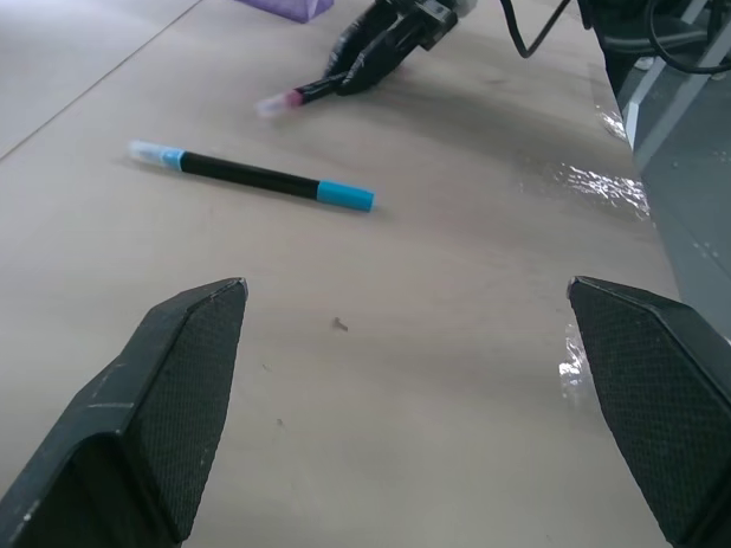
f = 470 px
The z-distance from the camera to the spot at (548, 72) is 42.3 cm.
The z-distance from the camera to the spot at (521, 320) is 23.4 cm.
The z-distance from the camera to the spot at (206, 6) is 41.0 cm.
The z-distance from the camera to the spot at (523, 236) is 27.6 cm.
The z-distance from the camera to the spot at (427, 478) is 17.5 cm.
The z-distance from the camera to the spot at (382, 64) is 33.6 cm.
